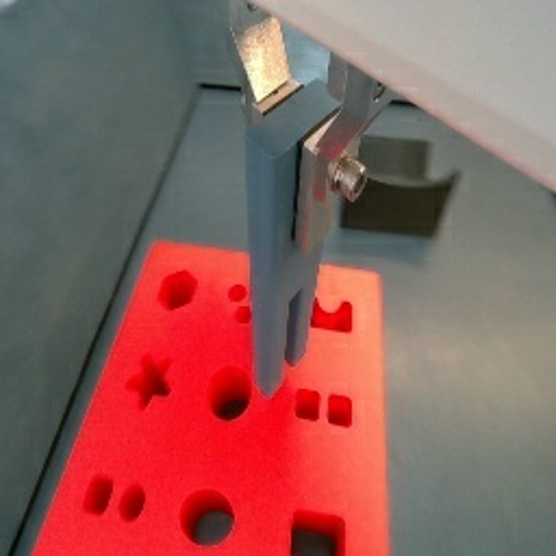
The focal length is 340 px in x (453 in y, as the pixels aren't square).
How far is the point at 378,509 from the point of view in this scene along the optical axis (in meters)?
0.23

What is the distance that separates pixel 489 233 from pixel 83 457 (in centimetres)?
46.7

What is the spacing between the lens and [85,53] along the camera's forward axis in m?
0.36

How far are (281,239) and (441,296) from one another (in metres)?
0.30

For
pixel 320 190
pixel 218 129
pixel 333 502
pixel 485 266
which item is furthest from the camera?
pixel 218 129

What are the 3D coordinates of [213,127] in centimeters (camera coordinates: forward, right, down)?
(53.7, -9.1, -18.2)

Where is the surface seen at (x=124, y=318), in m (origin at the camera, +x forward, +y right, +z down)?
(0.307, -0.133, 0.026)

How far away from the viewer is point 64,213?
13.37 inches

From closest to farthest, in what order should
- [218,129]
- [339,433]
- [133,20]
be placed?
[339,433] < [133,20] < [218,129]

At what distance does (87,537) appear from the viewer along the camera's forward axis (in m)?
0.22

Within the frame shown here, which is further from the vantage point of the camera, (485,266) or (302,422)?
(485,266)

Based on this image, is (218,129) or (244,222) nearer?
(244,222)

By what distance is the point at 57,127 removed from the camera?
0.33 metres

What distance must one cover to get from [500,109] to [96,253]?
15.14 inches

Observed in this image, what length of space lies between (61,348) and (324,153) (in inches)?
12.17

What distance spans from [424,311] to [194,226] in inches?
11.10

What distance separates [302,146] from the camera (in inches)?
4.64

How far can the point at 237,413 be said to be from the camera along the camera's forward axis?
0.991 feet

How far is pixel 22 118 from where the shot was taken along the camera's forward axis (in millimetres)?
302

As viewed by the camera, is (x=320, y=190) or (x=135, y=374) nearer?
(x=320, y=190)

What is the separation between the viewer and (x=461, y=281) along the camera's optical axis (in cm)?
38.5

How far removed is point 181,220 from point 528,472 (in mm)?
410

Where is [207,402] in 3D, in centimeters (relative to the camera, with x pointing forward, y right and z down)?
(26.8, -5.0, 7.3)
